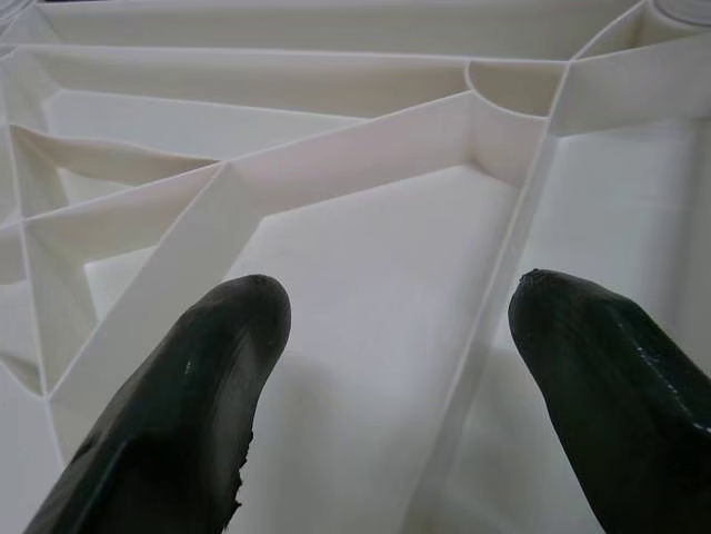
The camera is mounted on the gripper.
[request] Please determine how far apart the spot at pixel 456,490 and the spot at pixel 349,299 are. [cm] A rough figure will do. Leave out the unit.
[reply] 6
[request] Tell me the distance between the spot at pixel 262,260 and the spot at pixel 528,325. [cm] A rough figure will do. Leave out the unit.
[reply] 11
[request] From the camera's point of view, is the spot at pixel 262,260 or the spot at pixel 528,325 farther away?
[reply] spot at pixel 262,260
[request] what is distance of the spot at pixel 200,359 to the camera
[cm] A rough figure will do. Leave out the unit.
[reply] 6
